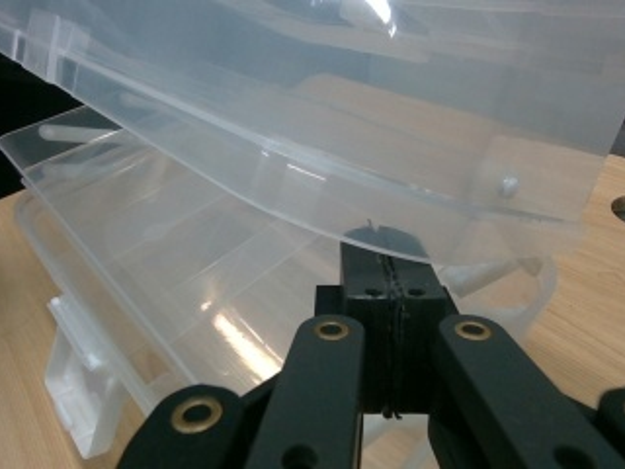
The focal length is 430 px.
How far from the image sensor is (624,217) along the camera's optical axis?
1.179 feet

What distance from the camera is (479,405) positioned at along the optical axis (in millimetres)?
56

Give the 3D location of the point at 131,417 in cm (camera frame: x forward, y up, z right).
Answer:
(27.7, -11.7, -11.5)

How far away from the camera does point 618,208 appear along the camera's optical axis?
370 mm

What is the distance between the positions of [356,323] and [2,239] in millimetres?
511

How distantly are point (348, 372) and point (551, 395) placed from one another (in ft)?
0.09

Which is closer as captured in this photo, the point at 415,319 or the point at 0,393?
the point at 415,319

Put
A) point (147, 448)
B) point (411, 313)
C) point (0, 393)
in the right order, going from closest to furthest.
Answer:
1. point (147, 448)
2. point (411, 313)
3. point (0, 393)

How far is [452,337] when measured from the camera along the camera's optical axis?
69mm

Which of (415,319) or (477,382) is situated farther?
(415,319)

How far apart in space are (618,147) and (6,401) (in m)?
1.81

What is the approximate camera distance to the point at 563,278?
316 mm

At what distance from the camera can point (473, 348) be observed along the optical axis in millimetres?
66

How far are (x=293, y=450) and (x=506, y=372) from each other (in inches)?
1.28

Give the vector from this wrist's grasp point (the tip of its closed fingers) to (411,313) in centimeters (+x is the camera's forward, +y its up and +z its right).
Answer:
(-3.2, -0.9, 0.3)

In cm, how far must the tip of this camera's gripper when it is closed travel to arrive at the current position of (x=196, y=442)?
6.9

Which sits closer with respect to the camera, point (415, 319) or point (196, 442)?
point (196, 442)

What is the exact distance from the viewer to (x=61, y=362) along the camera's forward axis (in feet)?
0.81

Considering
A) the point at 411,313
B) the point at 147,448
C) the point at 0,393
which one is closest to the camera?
the point at 147,448

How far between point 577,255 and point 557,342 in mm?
95

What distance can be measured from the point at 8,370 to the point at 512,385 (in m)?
0.38

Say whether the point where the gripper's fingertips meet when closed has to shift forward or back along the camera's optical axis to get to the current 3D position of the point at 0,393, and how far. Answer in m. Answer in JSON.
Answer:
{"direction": "forward", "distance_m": 0.200}

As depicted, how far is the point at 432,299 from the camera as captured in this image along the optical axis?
0.08m

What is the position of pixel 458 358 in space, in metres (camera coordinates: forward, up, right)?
(0.063, -0.019, 0.022)

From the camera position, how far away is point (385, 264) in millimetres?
97

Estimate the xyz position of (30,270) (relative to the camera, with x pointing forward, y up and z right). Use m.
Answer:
(0.416, -0.034, -0.266)
